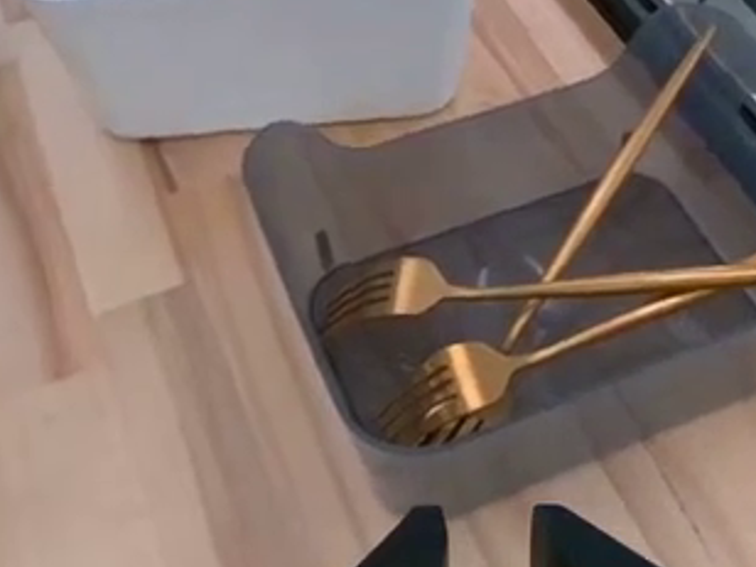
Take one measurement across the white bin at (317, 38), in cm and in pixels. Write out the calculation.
True size ≈ 17.6 cm
Opposite edges: (55, 44), (465, 44)
Size in pixels = 465 - 55 = 410 px
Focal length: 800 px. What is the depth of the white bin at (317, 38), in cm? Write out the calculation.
Distance from the camera = focal length * true size / size in pixels = 800 * 17.6 / 410 = 34.3 cm
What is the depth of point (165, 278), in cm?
34.6
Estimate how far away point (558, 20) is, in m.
0.420
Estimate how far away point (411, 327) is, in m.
0.309
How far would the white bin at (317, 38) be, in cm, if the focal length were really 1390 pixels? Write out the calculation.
Distance from the camera = focal length * true size / size in pixels = 1390 * 17.6 / 410 = 59.7 cm
